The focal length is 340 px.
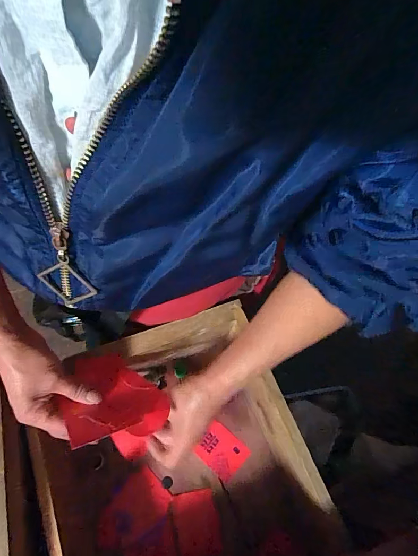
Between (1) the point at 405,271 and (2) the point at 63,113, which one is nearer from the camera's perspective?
(2) the point at 63,113

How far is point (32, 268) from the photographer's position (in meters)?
0.215

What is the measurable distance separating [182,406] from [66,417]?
0.119 metres

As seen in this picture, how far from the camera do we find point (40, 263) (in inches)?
8.22

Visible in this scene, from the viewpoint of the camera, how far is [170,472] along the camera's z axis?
45.1 centimetres

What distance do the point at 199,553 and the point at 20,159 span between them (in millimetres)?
481

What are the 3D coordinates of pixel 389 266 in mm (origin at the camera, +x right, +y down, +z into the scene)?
(134, -6, 269)

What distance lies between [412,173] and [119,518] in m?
0.485

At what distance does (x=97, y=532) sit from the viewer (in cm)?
40.1

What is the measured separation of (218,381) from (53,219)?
9.47 inches

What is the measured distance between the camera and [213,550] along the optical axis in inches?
15.90

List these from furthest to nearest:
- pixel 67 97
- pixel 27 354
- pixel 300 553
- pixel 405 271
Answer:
pixel 300 553
pixel 27 354
pixel 405 271
pixel 67 97

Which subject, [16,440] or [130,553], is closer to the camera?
[16,440]

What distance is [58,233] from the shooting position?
7.14 inches

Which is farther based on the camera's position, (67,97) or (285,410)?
(285,410)

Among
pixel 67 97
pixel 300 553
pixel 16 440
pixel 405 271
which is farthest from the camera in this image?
pixel 300 553

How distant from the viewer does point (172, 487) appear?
0.443 m

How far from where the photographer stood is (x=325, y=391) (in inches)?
42.12

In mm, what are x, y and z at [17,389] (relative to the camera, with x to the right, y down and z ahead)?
(-180, 106, 297)

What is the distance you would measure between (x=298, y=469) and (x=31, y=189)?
1.289 feet

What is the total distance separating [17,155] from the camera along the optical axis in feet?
0.490

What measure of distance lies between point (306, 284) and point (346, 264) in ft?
0.129

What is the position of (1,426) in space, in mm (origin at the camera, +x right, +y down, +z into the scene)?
(-214, 154, 320)
